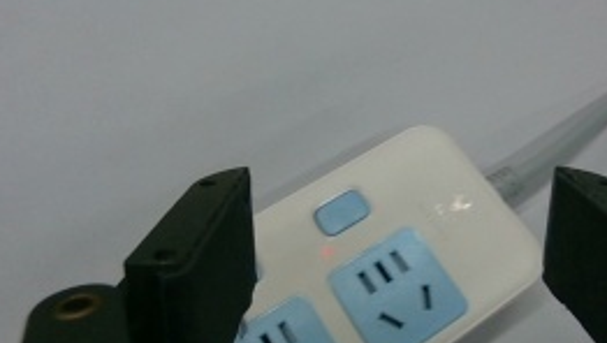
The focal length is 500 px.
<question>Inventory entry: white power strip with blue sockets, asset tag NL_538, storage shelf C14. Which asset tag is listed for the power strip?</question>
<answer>The asset tag listed for the power strip is NL_538.</answer>
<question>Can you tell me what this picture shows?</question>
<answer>A white power strip with light blue socket panels lies on a pale surface, with black gripper fingers at the left and right edges.</answer>
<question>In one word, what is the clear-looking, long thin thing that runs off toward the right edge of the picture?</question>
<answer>Cable</answer>
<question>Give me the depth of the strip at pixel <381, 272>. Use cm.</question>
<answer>Roughly 16 cm</answer>
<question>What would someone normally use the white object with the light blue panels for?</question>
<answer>It is used to plug in several electrical devices from one power source.</answer>
